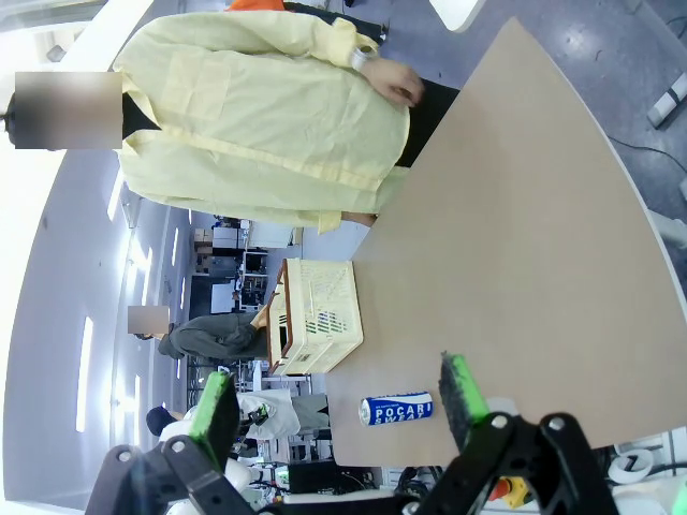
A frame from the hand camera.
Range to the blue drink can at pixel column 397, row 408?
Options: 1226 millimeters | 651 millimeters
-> 651 millimeters
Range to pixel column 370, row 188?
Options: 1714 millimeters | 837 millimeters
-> 837 millimeters
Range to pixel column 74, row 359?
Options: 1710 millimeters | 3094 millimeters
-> 3094 millimeters
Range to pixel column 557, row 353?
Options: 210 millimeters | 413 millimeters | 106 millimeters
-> 413 millimeters
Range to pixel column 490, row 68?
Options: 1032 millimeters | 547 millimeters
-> 547 millimeters
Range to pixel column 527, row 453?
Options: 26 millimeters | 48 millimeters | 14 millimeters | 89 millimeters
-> 89 millimeters
